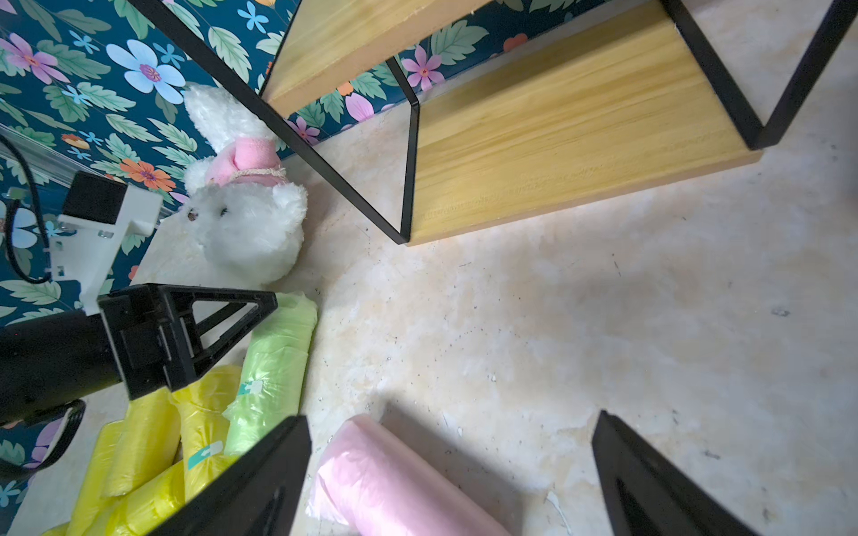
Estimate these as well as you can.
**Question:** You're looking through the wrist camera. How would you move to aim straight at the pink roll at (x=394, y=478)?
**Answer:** 36 mm to the left, 111 mm down

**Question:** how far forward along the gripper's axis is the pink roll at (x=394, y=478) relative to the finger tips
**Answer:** 50 mm

